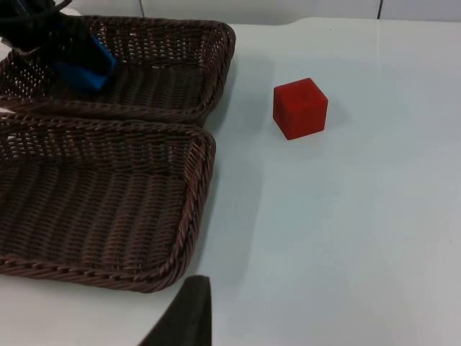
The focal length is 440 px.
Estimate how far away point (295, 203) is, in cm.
47.6
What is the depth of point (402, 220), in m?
0.45
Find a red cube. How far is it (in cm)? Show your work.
Pixel: (300, 109)
Endpoints: (273, 116), (328, 101)
Span in the image = sqrt((328 - 273)^2 + (116 - 101)^2) = 57 px
True span: about 7.2 cm
Depth = focal length * true span / span in the image = 440 * 7.2 / 57 = 55.6 cm
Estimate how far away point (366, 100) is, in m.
0.58
